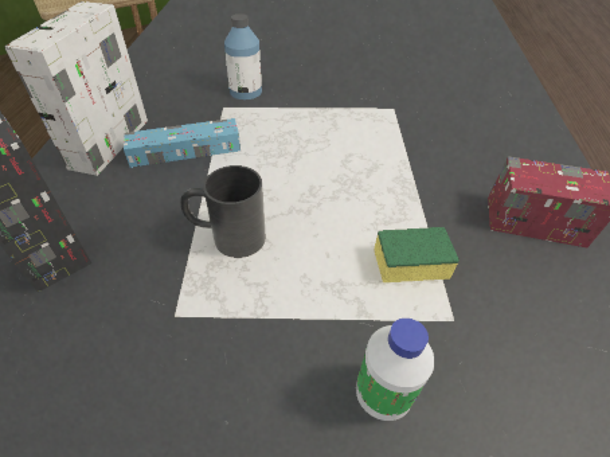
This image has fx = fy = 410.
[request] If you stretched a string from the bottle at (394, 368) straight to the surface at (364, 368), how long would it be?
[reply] about 4.0 cm
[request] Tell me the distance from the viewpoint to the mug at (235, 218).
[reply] about 48.1 cm
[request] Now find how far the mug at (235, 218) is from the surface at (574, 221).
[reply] about 42.7 cm
